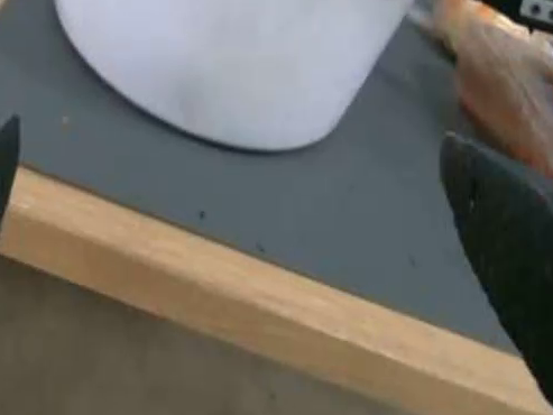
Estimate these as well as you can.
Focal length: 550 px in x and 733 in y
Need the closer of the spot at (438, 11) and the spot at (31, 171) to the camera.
The spot at (31, 171), by the look of it.
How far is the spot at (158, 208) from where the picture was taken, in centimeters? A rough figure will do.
Close to 24 cm.
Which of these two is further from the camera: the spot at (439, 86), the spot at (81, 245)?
The spot at (439, 86) lies farther out.
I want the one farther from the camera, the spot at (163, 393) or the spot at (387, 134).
The spot at (163, 393) is further away.
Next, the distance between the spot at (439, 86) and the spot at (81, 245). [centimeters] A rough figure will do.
30 cm
